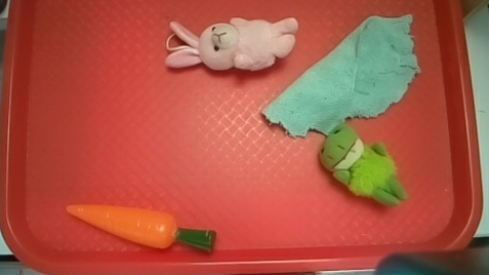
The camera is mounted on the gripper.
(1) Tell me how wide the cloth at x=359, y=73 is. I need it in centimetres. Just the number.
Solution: 7
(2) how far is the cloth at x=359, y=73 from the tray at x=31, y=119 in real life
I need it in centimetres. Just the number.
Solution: 29
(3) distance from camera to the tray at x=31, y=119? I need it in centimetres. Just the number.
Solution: 29
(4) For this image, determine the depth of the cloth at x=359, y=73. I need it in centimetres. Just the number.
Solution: 29
